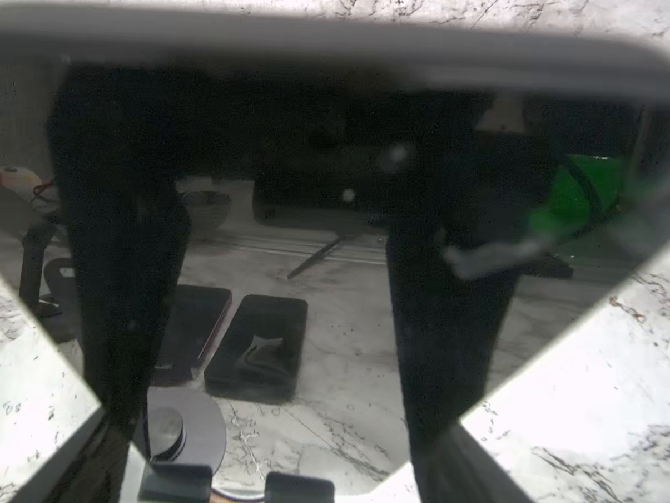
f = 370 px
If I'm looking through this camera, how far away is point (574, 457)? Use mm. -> 226 millimeters
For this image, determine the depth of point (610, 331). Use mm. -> 236 millimeters
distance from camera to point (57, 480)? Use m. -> 0.064 meters
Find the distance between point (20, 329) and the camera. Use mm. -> 193 millimeters
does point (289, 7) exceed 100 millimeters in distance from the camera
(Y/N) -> Y
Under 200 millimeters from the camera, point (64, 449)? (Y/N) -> Y
